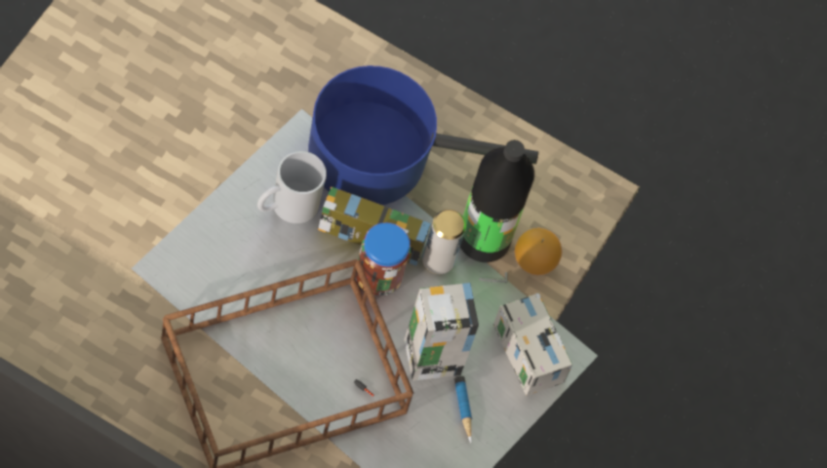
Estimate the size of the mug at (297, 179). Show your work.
Physical size ≈ 11.5 cm
Edges: (282, 218), (309, 153)
Size in pixels = sqrt((309 - 282)^2 + (218 - 153)^2) = 70 px
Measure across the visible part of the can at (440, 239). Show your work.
Physical size ≈ 5.1 cm
Edges: (428, 236), (459, 246)
Size in pixels = sqrt((459 - 428)^2 + (246 - 236)^2) = 33 px
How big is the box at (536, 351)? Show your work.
Physical size ≈ 14.5 cm
Edges: (513, 302), (552, 386)
Size in pixels = sqrt((552 - 513)^2 + (386 - 302)^2) = 93 px
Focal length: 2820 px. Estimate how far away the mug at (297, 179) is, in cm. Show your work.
Depth = focal length * physical size / size in pixels = 2820 * 11.5 / 70 = 463.3 cm
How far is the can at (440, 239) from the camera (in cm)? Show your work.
Depth = focal length * physical size / size in pixels = 2820 * 5.1 / 33 = 435.8 cm
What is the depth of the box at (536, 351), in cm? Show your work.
Depth = focal length * physical size / size in pixels = 2820 * 14.5 / 93 = 439.7 cm
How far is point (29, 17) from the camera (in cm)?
555.5
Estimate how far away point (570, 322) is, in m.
5.411
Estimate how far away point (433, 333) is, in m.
4.271
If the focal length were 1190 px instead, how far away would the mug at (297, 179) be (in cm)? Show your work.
Depth = focal length * physical size / size in pixels = 1190 * 11.5 / 70 = 195.5 cm
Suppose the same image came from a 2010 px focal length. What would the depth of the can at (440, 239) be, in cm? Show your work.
Depth = focal length * physical size / size in pixels = 2010 * 5.1 / 33 = 310.6 cm
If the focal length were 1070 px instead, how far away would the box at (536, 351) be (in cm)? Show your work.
Depth = focal length * physical size / size in pixels = 1070 * 14.5 / 93 = 166.8 cm
